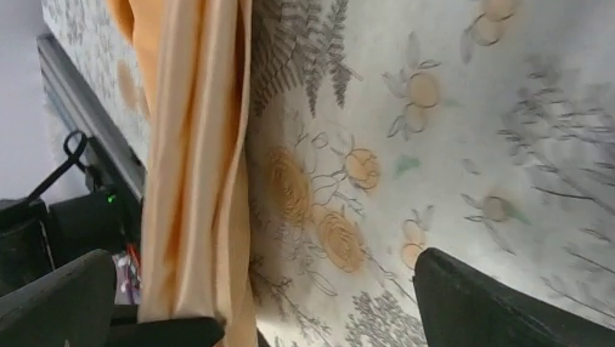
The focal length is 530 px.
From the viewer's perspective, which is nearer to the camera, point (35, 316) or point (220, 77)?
point (35, 316)

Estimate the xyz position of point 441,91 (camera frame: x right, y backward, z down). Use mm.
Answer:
(41, -166, -25)

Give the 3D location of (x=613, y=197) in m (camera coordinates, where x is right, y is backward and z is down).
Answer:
(0.074, -0.133, 0.006)

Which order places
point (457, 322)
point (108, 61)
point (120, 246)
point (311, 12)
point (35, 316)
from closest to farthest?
point (35, 316) → point (457, 322) → point (311, 12) → point (108, 61) → point (120, 246)

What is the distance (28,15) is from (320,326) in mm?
562

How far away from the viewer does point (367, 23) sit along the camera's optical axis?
18.4 cm

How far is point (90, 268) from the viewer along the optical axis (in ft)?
0.403

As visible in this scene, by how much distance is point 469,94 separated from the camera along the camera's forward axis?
0.158 meters

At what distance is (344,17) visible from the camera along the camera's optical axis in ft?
0.630

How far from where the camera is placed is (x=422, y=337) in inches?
7.92

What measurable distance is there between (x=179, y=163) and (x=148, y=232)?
0.033 m

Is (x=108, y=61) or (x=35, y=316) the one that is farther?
(x=108, y=61)

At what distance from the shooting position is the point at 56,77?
1.963 feet

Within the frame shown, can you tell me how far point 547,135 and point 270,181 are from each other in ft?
0.481

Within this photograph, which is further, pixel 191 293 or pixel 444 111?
pixel 191 293

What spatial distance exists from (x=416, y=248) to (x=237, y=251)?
8.8 cm

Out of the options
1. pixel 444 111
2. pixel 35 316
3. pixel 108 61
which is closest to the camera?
pixel 35 316

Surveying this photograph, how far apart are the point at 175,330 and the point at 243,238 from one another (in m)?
0.057

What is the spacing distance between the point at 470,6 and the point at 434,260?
7.1 cm

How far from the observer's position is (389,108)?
185 mm

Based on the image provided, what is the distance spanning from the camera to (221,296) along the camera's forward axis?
0.228 m

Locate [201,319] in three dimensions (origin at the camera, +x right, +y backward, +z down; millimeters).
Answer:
(-46, -222, 63)

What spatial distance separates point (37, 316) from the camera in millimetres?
94
